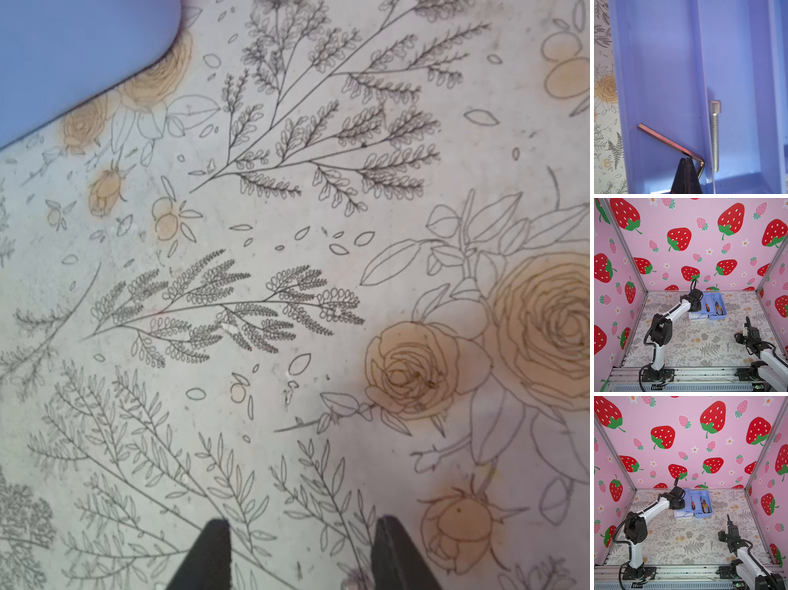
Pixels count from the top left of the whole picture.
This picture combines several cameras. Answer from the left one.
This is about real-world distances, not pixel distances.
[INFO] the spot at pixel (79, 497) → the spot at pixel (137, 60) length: 6.4 inches
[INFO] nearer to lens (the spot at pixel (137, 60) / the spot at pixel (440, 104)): The spot at pixel (440, 104)
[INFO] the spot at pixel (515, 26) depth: 5.0 inches
